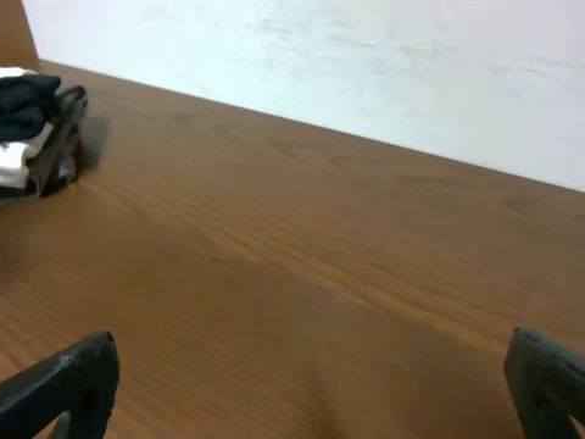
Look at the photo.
* **the spot at pixel (421, 95) depth (mm):** 561
* **the spot at pixel (365, 21) depth value (mm):** 552
* **camera-to-spot at pixel (11, 88) distance (mm):** 463
* **farther object (the spot at pixel (549, 239) | the spot at pixel (473, 118)):** spot at pixel (473, 118)
* **the spot at pixel (422, 349) depth (from camera) (mm):** 298
* **camera-to-spot at pixel (14, 23) distance (mm):** 880
